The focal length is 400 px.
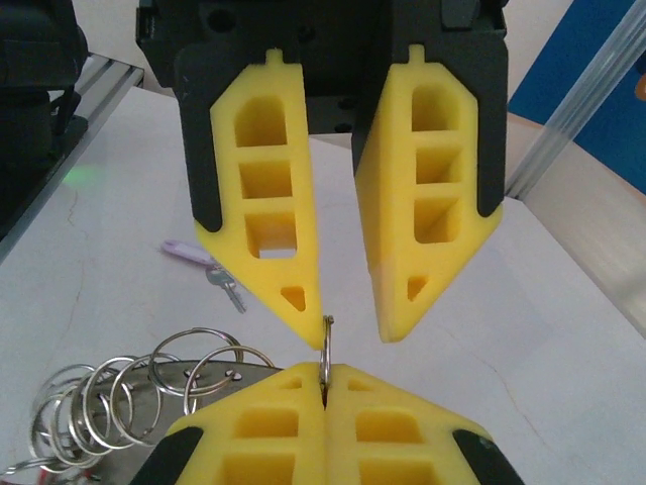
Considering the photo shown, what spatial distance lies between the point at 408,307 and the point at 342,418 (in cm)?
3.0

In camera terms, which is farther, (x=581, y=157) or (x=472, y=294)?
(x=581, y=157)

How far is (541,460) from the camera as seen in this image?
0.31 metres

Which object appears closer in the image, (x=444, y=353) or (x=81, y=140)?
(x=444, y=353)

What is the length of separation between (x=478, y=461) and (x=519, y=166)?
2.769 ft

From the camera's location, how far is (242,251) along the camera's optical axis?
8.3 centimetres

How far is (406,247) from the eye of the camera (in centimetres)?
8.7

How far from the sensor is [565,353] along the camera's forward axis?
1.398 feet

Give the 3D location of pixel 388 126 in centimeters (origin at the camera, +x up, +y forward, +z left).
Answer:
(2.6, 8.8, -1.5)

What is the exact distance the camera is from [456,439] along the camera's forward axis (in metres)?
0.06

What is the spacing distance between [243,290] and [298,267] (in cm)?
25.7

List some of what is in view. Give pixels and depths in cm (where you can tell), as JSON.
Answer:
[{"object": "whitish-pink key", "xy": [192, 252], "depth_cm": 33.6}, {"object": "keyring", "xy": [326, 350]}]

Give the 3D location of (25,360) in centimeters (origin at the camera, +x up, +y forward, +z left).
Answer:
(-6.9, 23.1, 17.4)

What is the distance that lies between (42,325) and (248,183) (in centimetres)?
23.7

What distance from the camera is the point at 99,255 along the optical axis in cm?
30.8

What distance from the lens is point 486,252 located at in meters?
0.54

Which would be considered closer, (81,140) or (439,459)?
(439,459)

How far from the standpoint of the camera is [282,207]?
84 mm
